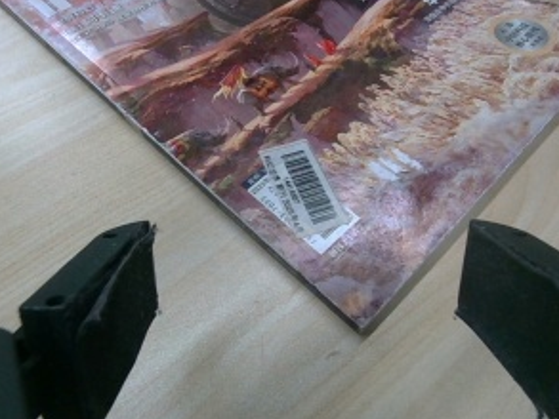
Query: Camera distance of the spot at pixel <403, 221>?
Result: 5.8 in
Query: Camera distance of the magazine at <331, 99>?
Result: 6.9 in
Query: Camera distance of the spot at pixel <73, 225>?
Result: 5.9 in
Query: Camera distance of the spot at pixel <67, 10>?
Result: 8.5 in
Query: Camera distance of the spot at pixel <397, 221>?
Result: 5.8 in
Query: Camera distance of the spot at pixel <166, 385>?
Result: 4.7 in
